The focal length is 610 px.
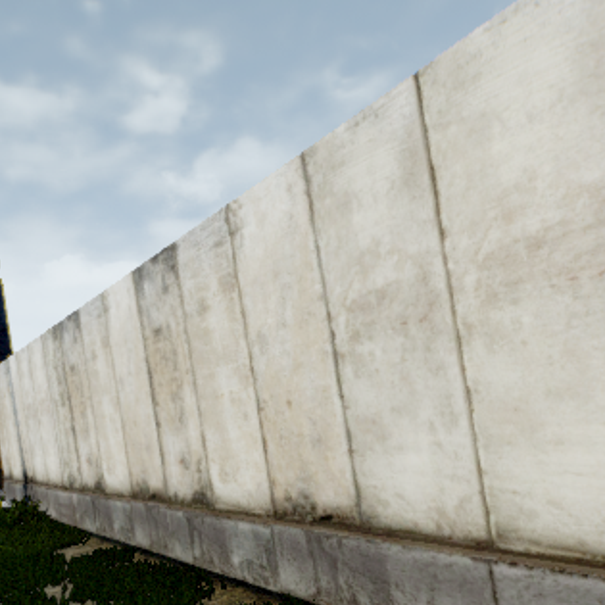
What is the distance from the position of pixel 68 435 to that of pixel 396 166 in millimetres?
8800

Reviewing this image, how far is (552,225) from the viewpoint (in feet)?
10.7

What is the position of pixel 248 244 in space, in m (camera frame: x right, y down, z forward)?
(-0.49, -0.49, 5.62)

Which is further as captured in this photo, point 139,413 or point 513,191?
point 139,413

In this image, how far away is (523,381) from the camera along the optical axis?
341cm

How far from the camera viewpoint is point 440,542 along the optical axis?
3.90 m

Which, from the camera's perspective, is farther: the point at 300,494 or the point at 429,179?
the point at 300,494

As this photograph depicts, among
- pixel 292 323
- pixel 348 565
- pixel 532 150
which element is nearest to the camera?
pixel 532 150

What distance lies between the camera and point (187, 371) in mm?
6756

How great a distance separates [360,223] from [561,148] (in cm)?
152

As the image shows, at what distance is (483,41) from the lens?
11.8ft

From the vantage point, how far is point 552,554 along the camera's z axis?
3268 mm

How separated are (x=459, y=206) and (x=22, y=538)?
9932mm

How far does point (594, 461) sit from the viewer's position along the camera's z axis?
3.09m

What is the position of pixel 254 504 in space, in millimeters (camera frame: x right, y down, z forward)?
(-473, 1971, 5753)

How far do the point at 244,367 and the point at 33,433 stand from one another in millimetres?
9099

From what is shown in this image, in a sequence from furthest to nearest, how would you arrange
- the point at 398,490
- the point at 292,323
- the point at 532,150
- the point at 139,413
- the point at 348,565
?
the point at 139,413
the point at 292,323
the point at 348,565
the point at 398,490
the point at 532,150

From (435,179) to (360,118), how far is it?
2.74ft

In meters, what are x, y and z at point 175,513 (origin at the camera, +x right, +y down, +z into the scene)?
(-1.54, 2.57, 7.14)

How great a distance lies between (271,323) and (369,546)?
6.71ft

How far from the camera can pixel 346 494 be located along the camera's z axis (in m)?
4.65

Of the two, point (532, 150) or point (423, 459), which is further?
point (423, 459)

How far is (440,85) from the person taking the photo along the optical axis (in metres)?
3.85
